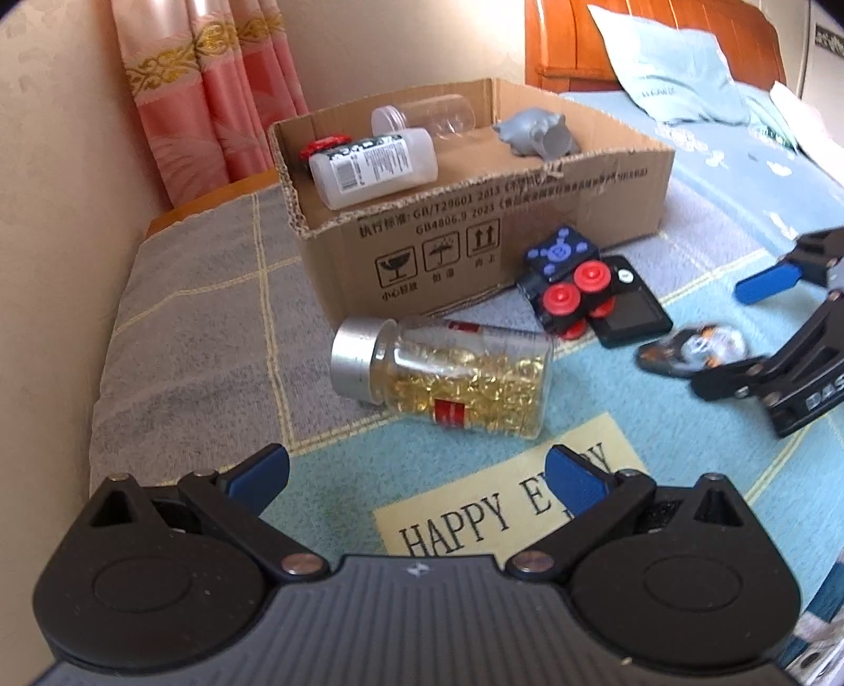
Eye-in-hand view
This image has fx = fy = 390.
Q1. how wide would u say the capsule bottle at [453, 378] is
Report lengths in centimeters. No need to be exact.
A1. Probably around 4 centimeters.

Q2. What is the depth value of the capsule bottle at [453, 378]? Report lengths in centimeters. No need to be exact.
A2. 16 centimeters, roughly.

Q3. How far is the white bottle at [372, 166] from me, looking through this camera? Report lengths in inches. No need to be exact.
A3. I'd say 10 inches.

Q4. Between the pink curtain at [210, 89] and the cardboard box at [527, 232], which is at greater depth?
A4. It's the pink curtain.

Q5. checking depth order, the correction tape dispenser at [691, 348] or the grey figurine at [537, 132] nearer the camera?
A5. The correction tape dispenser.

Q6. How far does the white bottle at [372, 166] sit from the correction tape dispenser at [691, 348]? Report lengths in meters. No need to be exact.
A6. Around 0.23 meters.

